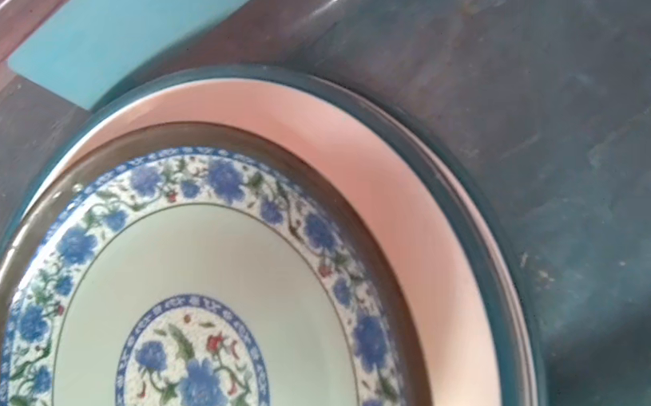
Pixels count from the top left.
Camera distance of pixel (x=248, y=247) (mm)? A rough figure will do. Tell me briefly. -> 157 millimetres.
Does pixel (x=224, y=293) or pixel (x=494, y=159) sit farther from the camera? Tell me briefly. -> Pixel (x=494, y=159), by depth.
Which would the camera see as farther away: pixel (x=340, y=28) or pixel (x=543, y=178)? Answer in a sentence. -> Pixel (x=340, y=28) lies farther out.
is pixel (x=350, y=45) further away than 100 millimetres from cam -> yes
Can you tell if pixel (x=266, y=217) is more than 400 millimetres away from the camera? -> no
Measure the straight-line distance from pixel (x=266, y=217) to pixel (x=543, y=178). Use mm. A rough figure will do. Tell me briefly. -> Looks like 94 millimetres.
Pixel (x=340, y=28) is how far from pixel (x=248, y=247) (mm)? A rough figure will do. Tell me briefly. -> About 100 millimetres apart.
